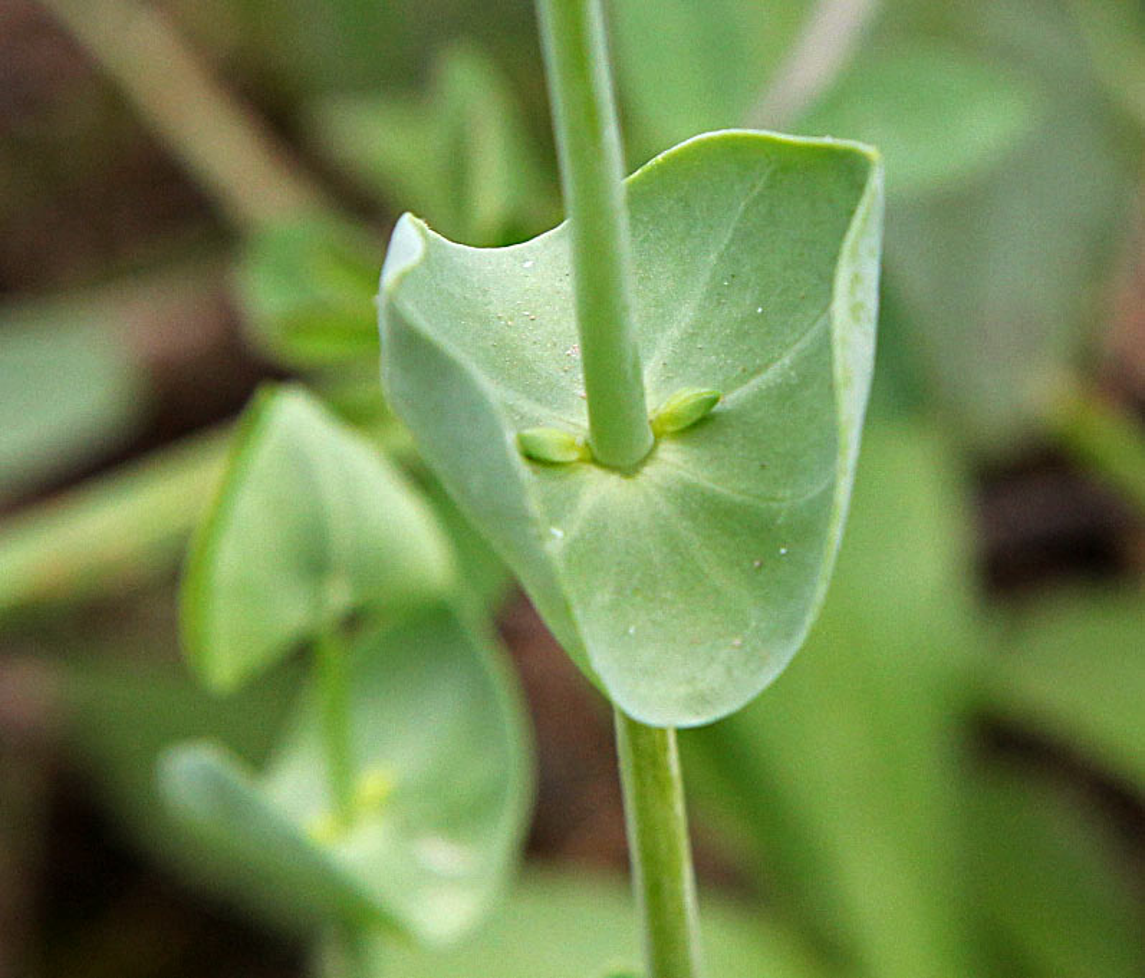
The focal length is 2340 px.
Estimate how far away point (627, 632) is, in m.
0.092
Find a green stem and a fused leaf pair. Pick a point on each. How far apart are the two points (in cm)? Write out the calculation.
Green stem: at (335, 721), depth ≈ 13.9 cm
Fused leaf pair: at (708, 486), depth ≈ 9.5 cm
Offset across the image ≈ 2.4 cm
Depth offset = 13.9 − 9.5 = 4.4 cm
Distance = √(offset across the image² + depth offset²) = √(2.4² + 4.4²) = 5.0 cm
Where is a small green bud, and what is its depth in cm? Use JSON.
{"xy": [684, 410], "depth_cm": 9.5}
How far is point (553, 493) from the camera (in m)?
0.094
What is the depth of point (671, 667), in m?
0.090
